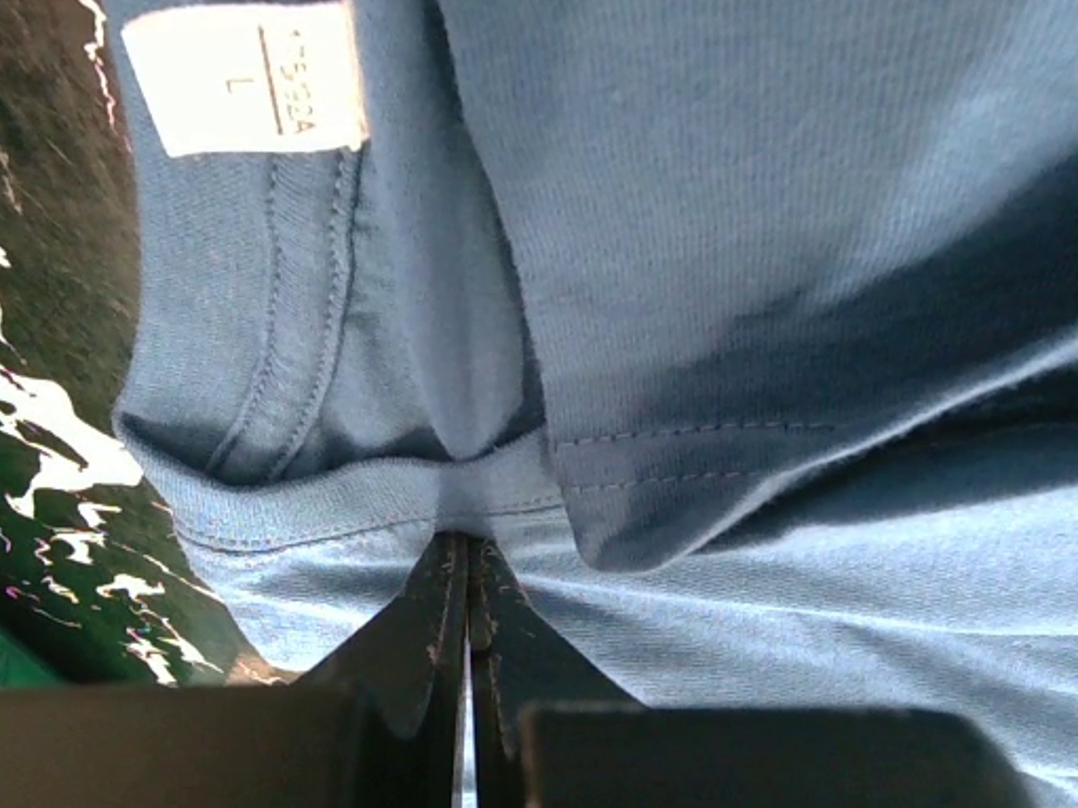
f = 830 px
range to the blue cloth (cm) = 8.9
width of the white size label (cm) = 1.5
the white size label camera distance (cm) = 7.9
